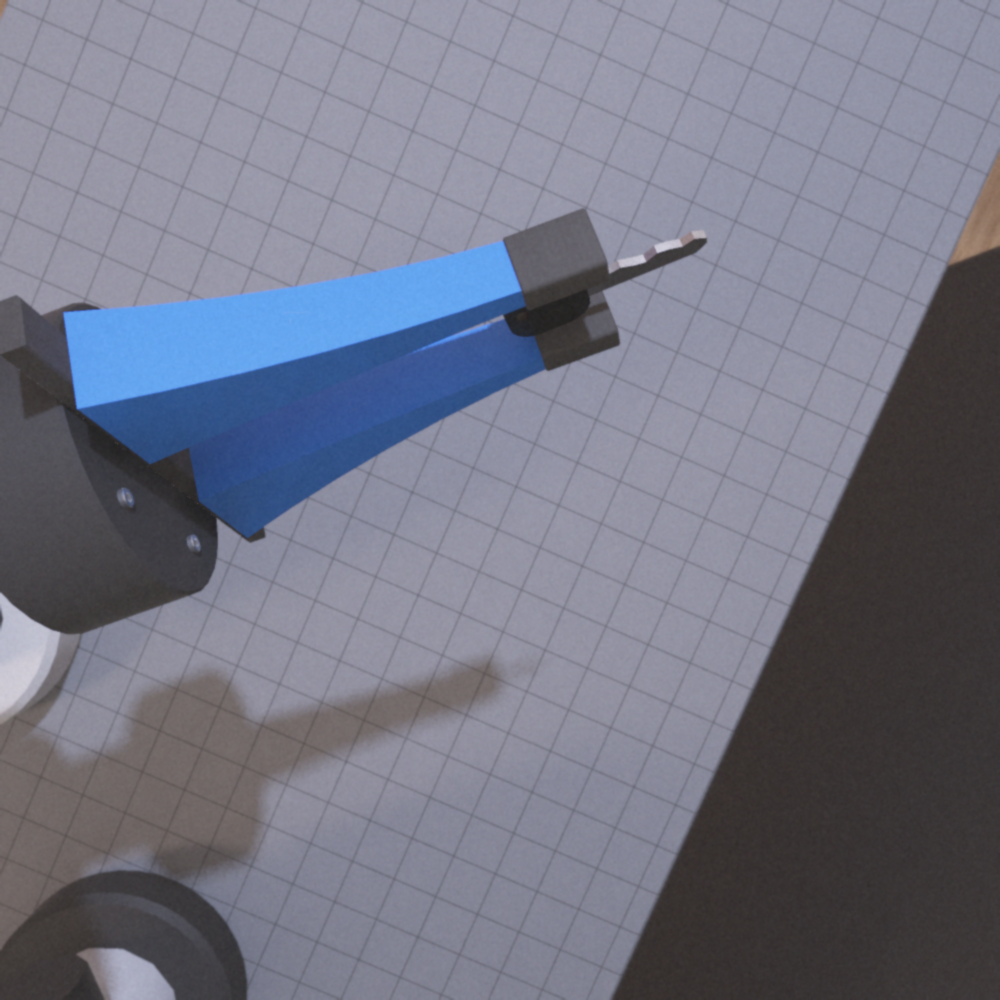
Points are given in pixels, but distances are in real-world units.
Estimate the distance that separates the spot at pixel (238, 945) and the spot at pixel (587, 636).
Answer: I get 25.2cm.
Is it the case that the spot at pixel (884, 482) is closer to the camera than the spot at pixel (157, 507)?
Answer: No.
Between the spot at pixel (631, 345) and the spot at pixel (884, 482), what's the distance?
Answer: I get 63.8cm.
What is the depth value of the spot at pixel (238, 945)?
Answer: Its depth is about 54.6cm.
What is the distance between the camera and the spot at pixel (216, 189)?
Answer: I'd estimate 52.6cm.
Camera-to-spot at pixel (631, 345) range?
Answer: The spot at pixel (631, 345) sits about 53.0cm away.
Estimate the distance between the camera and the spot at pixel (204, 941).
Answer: Close to 51.8cm.
